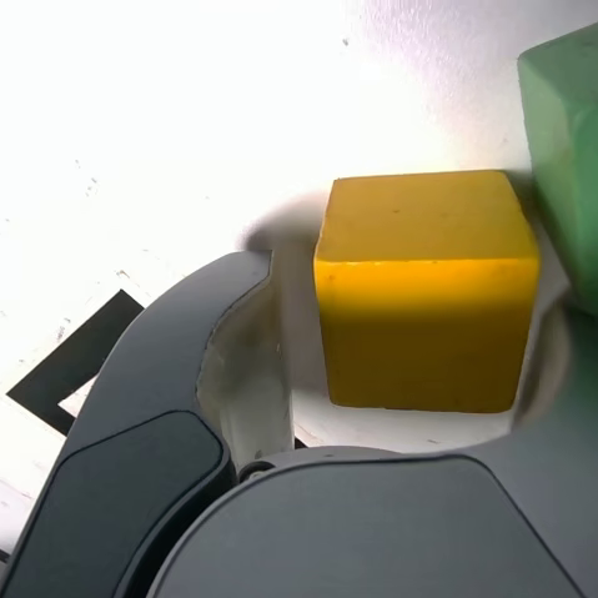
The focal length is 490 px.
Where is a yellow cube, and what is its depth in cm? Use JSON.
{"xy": [427, 261], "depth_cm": 8.7}
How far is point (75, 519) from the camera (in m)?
0.063
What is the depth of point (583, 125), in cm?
7.0
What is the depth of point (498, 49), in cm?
10.0
